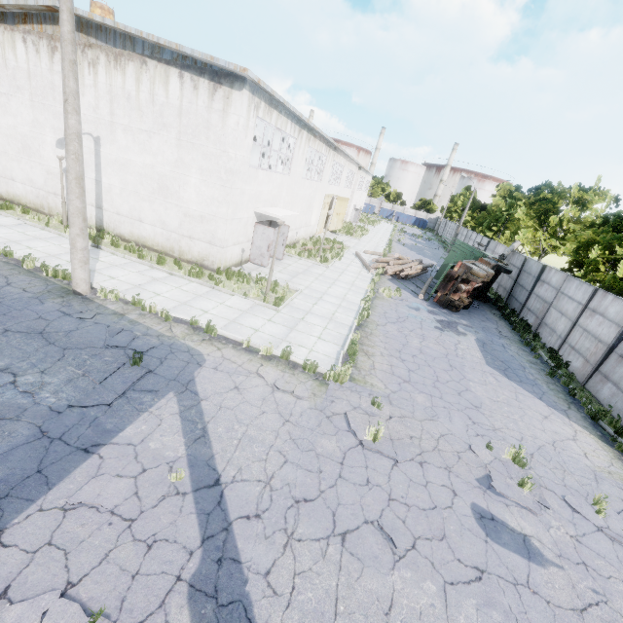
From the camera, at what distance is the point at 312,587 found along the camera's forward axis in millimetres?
4441

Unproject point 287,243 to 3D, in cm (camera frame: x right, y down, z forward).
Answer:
(-178, -506, 2328)

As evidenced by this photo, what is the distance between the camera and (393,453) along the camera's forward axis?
7078mm

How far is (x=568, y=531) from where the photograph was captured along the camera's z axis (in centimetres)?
634

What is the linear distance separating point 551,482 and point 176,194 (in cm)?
1660

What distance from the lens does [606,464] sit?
28.4ft

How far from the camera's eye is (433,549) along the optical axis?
535cm

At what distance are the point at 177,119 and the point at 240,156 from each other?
2.96m

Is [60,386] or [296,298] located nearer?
[60,386]

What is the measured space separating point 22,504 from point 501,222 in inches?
1688

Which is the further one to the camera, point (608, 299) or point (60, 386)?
point (608, 299)

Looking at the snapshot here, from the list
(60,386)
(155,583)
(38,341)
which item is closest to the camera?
(155,583)

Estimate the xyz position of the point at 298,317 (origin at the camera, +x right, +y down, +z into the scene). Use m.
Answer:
(-0.53, 0.26, 12.57)

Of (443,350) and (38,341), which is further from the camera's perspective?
(443,350)

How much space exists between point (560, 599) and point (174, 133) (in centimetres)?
1778

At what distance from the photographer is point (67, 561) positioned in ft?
13.3

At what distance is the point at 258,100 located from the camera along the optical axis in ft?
43.4

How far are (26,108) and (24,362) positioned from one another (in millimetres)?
15181

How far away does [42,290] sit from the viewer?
9.83 meters

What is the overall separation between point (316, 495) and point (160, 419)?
3.51m

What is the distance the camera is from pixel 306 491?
577cm

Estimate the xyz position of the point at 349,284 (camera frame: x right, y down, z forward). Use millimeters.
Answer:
(2287, -1593, 18531)

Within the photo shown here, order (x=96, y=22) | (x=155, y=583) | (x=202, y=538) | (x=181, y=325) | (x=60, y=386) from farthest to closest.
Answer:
(x=96, y=22)
(x=181, y=325)
(x=60, y=386)
(x=202, y=538)
(x=155, y=583)
